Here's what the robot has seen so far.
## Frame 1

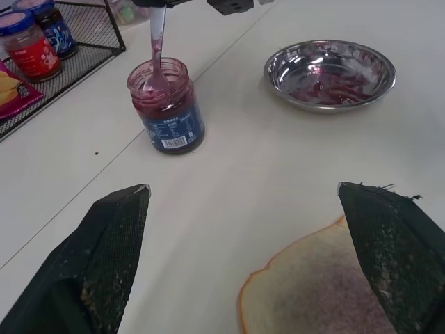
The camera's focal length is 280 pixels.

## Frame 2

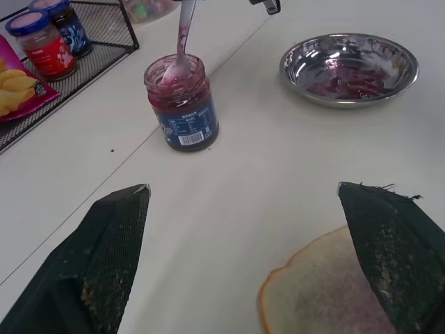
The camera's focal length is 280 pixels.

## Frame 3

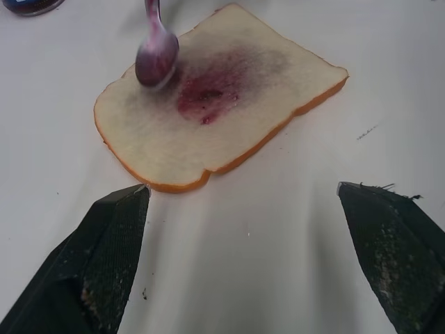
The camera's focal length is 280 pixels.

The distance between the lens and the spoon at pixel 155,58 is 163 millimetres.
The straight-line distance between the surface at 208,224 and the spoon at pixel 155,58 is 103 millimetres.
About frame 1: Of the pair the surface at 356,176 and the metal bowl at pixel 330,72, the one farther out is the metal bowl at pixel 330,72.
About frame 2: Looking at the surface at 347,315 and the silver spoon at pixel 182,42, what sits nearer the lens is the surface at 347,315.
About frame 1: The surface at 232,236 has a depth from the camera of 214 millimetres.
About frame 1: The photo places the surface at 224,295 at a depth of 187 millimetres.
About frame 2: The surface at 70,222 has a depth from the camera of 245 millimetres.
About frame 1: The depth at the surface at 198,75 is 373 millimetres.
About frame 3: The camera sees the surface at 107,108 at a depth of 168 millimetres.
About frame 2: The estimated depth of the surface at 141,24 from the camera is 516 millimetres.
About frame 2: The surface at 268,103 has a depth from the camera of 309 millimetres.
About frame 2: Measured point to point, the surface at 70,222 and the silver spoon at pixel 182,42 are 184 millimetres apart.
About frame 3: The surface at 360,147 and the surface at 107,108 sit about 148 millimetres from each other.
